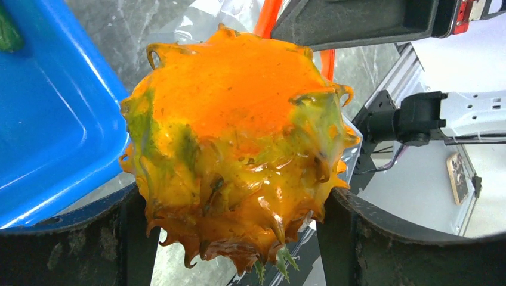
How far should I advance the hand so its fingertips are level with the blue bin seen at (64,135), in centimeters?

10.1 centimeters

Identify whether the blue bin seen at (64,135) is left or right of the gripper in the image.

left

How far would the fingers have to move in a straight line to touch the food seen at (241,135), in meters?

0.078 meters

